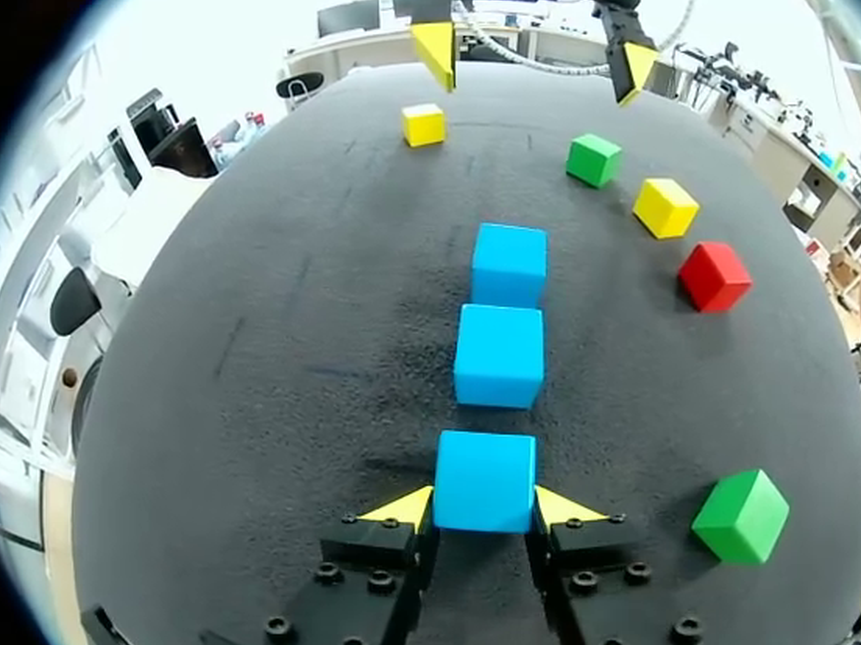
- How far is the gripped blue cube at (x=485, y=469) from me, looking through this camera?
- It's roughly 9.4 cm from the lens.
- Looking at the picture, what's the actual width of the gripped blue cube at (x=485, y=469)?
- Maybe 2.9 cm.
